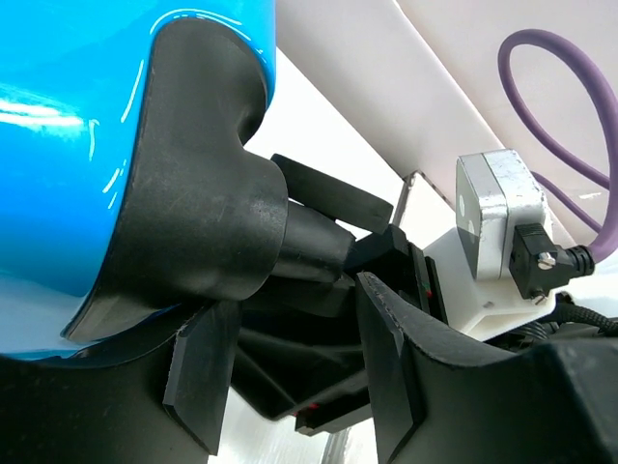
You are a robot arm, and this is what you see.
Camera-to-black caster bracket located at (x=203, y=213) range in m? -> Somewhere near 0.097 meters.
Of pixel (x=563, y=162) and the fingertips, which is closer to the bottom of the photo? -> The fingertips are closer to the bottom edge than pixel (x=563, y=162).
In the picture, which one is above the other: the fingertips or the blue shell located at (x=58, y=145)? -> In the picture, the blue shell located at (x=58, y=145) is above the fingertips.
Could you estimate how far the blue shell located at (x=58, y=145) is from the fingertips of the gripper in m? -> Something like 0.093 meters.
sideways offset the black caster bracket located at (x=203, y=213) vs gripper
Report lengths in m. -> Maybe 0.022 meters left.
